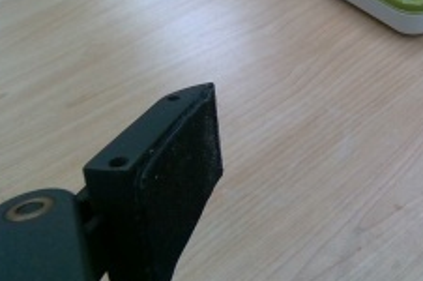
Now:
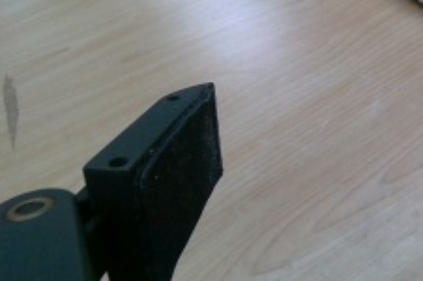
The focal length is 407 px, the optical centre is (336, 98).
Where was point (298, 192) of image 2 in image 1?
[267, 248]
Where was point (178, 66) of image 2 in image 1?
[131, 109]
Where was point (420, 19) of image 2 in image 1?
[387, 42]
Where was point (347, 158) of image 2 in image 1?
[318, 204]
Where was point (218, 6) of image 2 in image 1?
[172, 38]
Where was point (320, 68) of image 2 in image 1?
[285, 102]
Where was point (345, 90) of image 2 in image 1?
[312, 127]
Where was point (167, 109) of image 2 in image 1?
on the gripper
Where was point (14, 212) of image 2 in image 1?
on the gripper
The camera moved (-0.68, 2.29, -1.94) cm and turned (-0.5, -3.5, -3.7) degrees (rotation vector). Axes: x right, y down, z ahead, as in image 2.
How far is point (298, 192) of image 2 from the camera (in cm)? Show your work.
Match in image 1: (267, 248)
Lens distortion: small
Without the rotation = (267, 248) rotated by (0.5, 3.5, 3.7) degrees = (283, 239)
Shift in y = 239 - 192 = 47 px
Pixels from centre = 239 - 98 = 141 px
Depth = (focal length * move down - pixels from centre * move ahead) / shift = (407 * 2.29 - 141 * (-1.94)) / 47 = (932.03 - (-273.54)) / 47 = 1205.57 / 47 = 25.7 cm
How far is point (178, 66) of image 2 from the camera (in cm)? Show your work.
Match in image 1: (131, 109)
Lens distortion: small
Without the rotation = (131, 109) rotated by (0.5, 3.5, 3.7) degrees = (161, 93)
Shift in y = 93 - 66 = 27 px
Pixels from centre = 93 - 98 = -5 px
Depth = (focal length * move down - pixels from centre * move ahead) / shift = (407 * 2.29 - (-5) * (-1.94)) / 27 = (932.03 - 9.7) / 27 = 922.33 / 27 = 34.2 cm
